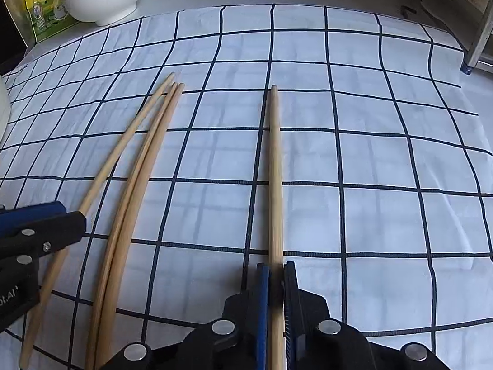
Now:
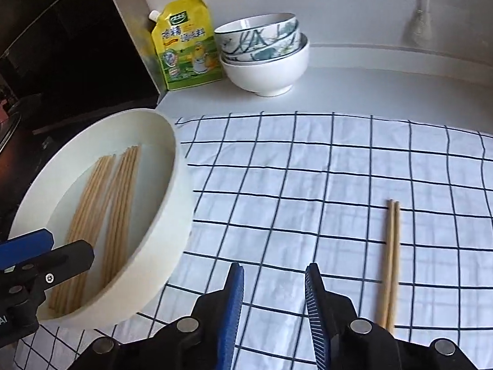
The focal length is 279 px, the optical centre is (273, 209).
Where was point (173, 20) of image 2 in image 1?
out of view
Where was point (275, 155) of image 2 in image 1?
[81, 70]
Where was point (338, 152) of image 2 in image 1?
[138, 53]
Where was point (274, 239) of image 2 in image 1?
[46, 149]
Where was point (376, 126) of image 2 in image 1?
[183, 16]
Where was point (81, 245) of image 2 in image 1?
moved
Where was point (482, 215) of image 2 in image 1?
[318, 90]
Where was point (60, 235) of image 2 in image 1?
out of view
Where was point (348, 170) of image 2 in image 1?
[141, 66]
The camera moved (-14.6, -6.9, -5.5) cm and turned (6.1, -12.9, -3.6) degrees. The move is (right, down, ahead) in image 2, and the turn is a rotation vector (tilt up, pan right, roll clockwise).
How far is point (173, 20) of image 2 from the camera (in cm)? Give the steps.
In image 1: out of view, so can't triangulate
Depth ≈ 40.2 cm
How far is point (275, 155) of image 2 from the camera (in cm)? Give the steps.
In image 1: (81, 70)
Lens distortion: too large to triangulate
Depth ≈ 33.1 cm
